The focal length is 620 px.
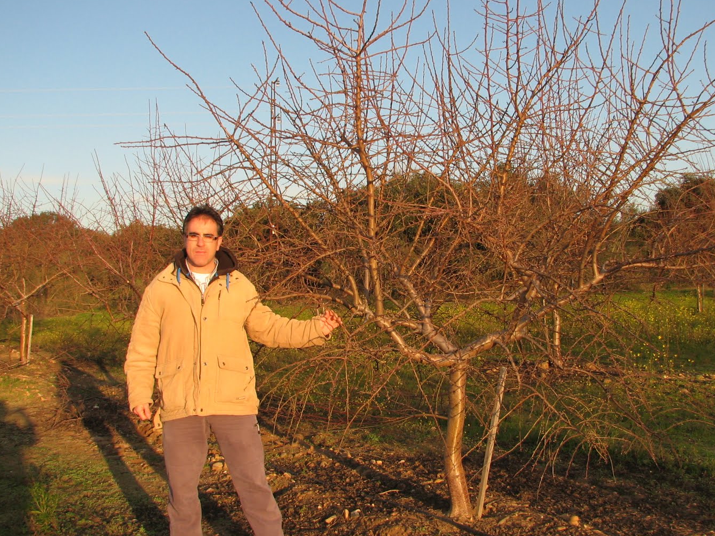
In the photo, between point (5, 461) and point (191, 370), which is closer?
point (191, 370)

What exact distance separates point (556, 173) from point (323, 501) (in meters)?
2.40

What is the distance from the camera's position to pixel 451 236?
331 cm

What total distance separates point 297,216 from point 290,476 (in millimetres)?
2271

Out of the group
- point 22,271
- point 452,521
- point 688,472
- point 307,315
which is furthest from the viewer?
point 22,271

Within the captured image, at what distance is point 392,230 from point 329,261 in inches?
28.2

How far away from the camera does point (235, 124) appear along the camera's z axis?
2.94 meters

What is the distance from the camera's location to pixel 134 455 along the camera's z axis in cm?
527

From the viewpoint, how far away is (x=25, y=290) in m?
9.48

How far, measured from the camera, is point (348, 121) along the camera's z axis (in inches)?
121

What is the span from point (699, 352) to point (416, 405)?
5448 mm

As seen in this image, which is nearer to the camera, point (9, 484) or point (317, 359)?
point (317, 359)

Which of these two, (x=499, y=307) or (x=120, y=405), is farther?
(x=120, y=405)

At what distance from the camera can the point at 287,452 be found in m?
5.03

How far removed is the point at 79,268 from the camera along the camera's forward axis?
7345 mm

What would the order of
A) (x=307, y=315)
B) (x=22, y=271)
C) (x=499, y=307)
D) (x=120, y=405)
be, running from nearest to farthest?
(x=499, y=307) → (x=307, y=315) → (x=120, y=405) → (x=22, y=271)

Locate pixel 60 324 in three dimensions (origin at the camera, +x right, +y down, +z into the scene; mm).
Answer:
(-7493, 1436, 15643)

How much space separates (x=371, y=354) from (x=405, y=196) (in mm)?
1069

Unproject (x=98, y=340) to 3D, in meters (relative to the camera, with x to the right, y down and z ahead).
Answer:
(-4.92, 1.39, 11.81)

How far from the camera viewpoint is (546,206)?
3.45 metres

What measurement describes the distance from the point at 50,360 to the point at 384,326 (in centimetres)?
889

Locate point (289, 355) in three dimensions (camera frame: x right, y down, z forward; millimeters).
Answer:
(-934, 1196, 8516)

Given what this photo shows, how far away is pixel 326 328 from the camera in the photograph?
294cm
